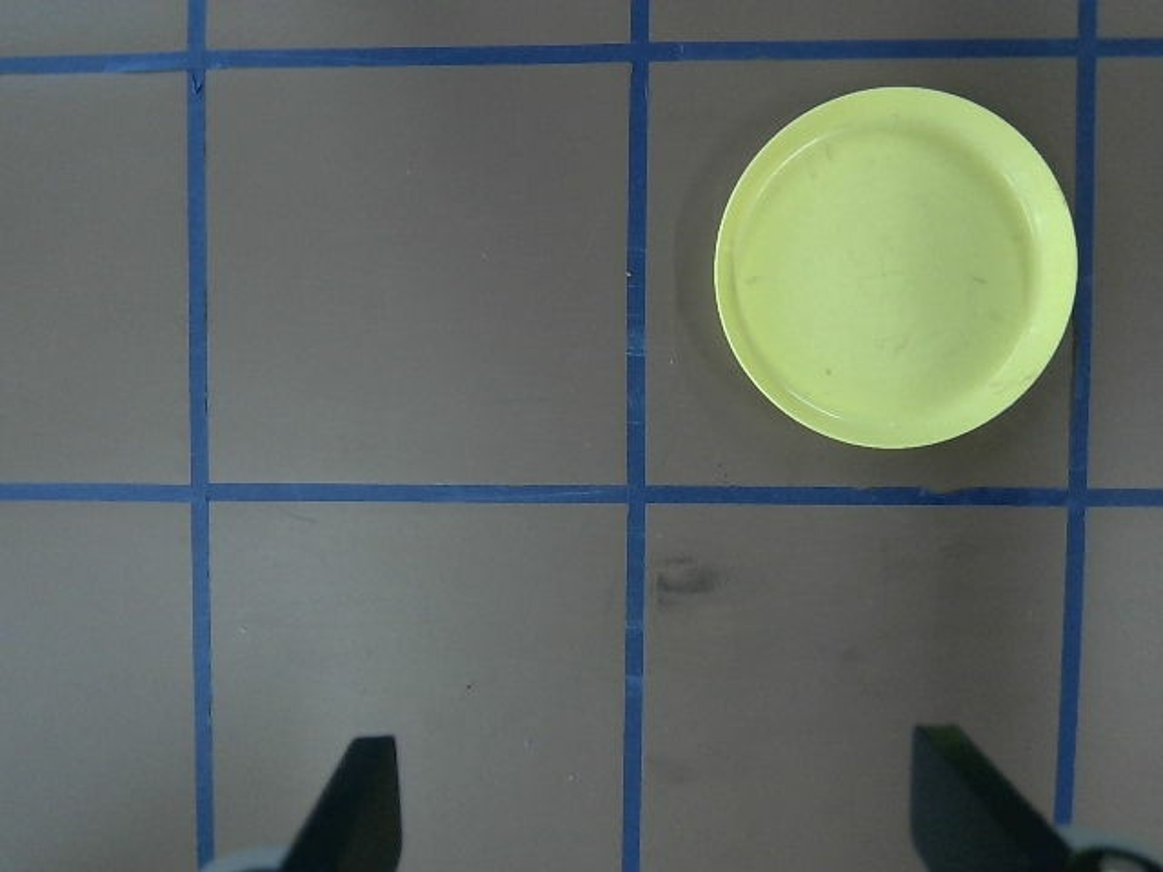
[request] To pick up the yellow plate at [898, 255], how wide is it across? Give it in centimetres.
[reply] approximately 18.5 centimetres
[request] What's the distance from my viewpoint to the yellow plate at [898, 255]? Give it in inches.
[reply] approximately 17.6 inches
